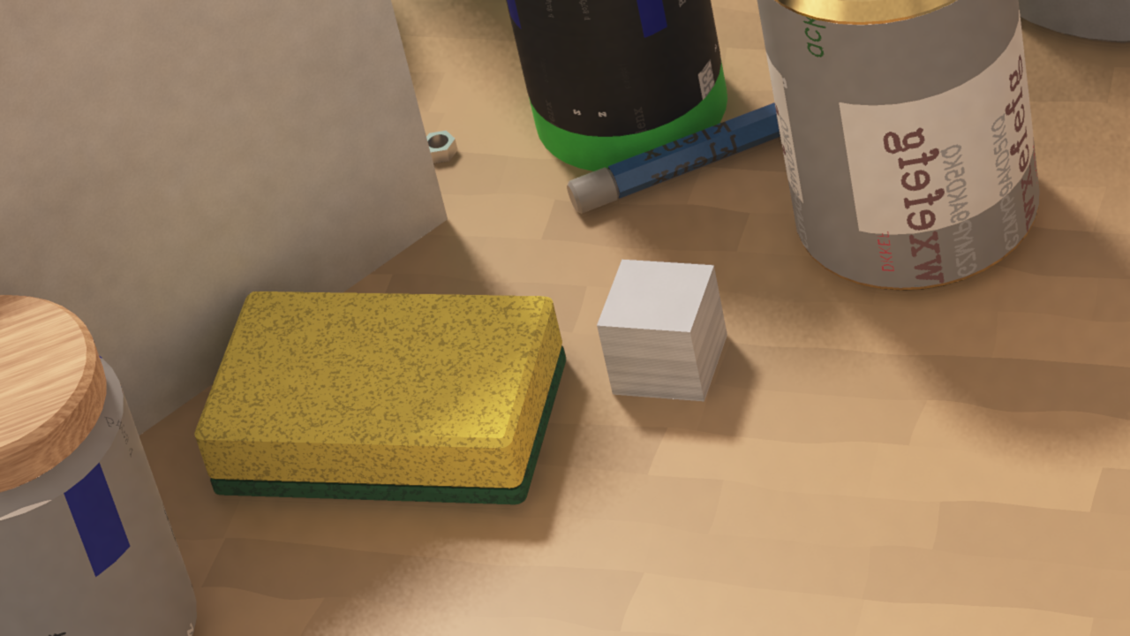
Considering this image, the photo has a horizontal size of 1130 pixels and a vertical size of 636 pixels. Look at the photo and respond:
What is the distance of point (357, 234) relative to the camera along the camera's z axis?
1.117 m

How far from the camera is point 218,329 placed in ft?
3.593

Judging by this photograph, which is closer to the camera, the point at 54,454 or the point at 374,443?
the point at 54,454

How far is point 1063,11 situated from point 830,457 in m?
0.190

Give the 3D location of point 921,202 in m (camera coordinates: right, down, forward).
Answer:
(0.103, -0.033, 1.052)

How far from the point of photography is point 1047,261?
3.542 ft

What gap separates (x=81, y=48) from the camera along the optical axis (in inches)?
39.78

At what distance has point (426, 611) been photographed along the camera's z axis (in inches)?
40.14

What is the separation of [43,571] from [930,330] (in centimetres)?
27.4

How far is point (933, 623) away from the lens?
984 mm

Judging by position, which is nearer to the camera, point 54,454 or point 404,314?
point 54,454

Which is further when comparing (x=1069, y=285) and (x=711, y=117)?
(x=711, y=117)

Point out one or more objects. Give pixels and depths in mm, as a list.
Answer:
- nut (444, 142): 1166 mm
- block (662, 329): 1045 mm

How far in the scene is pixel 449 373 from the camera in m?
1.050

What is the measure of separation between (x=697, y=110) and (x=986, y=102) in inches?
5.02

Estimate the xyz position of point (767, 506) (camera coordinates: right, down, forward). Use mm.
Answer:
(57, 53, 1027)

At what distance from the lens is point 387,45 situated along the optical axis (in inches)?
42.89

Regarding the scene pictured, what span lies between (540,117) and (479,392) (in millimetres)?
136
